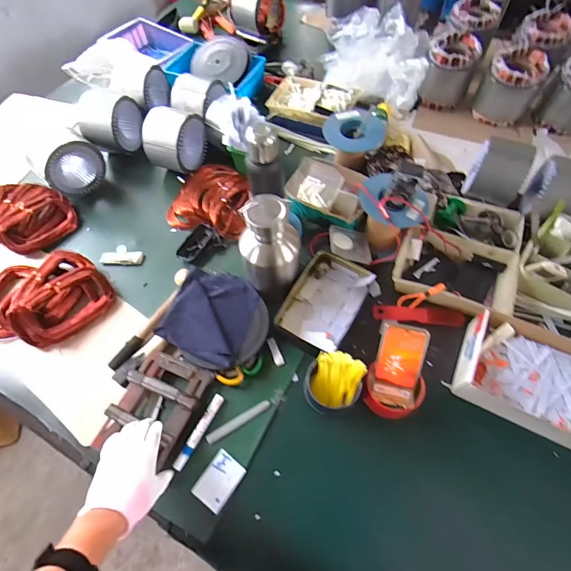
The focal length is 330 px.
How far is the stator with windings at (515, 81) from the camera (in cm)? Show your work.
Opposite edges: (530, 46), (491, 126)
Real size ≈ 26.6 cm
Size in pixels = √((530 − 491)² + (126 − 46)²) = 89 px
Depth = focal length × real size / size in pixels = 330 × 26.6 / 89 = 98.6 cm
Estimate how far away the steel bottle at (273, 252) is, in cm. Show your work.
Opposite edges: (250, 198), (281, 294)
Real size ≈ 20.5 cm
Size in pixels = √((281 − 250)² + (294 − 198)²) = 101 px
Depth = focal length × real size / size in pixels = 330 × 20.5 / 101 = 67.0 cm
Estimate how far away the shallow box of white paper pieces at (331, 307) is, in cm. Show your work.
Opposite edges: (351, 262), (299, 340)
Real size ≈ 20.4 cm
Size in pixels = √((351 − 299)² + (340 − 262)²) = 94 px
Depth = focal length × real size / size in pixels = 330 × 20.4 / 94 = 71.6 cm
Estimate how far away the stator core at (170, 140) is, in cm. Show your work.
Opposite edges: (174, 109), (174, 172)
Real size ≈ 17.3 cm
Size in pixels = 172 − 109 = 63 px
Depth = focal length × real size / size in pixels = 330 × 17.3 / 63 = 90.6 cm
